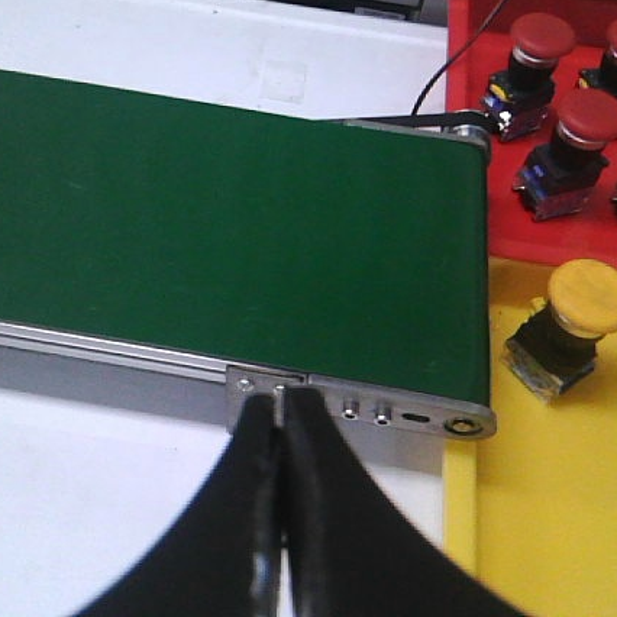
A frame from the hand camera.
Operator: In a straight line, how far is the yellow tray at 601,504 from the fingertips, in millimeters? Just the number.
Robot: 276
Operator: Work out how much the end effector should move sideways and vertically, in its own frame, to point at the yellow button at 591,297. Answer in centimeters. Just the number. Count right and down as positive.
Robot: [14, 6]
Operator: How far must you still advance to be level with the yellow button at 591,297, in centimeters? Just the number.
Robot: 19
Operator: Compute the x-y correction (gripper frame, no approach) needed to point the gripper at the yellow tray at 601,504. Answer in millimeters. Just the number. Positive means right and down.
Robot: [150, 156]
